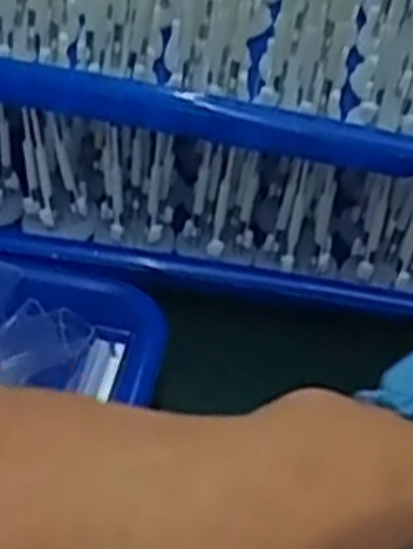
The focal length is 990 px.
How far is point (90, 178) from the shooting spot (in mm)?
488

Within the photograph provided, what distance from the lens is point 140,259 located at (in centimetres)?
44.1

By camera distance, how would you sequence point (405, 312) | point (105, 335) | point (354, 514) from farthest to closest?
point (405, 312) → point (105, 335) → point (354, 514)

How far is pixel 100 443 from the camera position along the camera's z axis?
251mm

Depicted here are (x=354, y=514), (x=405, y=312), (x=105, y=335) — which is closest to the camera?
(x=354, y=514)

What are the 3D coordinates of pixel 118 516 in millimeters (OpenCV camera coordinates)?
(-21, 57, 230)

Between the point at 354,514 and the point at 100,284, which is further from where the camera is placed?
the point at 100,284

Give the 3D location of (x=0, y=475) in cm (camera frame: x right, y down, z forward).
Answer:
(-5.0, 4.9, 23.5)

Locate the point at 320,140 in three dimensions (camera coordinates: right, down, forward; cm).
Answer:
(4.5, -5.3, 39.8)

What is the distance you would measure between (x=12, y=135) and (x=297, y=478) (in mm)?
280

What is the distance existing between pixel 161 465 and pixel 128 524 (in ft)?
0.064

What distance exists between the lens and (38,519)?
226 mm

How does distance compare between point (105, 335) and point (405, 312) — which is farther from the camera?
point (405, 312)

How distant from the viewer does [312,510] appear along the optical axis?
238 millimetres

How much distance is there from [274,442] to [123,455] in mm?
39

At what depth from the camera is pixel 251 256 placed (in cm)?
47.9

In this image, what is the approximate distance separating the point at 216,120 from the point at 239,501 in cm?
20.5

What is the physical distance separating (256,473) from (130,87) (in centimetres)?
20.3

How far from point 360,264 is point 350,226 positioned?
3.2 centimetres

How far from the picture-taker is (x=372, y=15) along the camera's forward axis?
0.485 m

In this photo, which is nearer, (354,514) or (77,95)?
(354,514)

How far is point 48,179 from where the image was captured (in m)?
0.460

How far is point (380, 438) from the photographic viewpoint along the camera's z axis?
266 millimetres
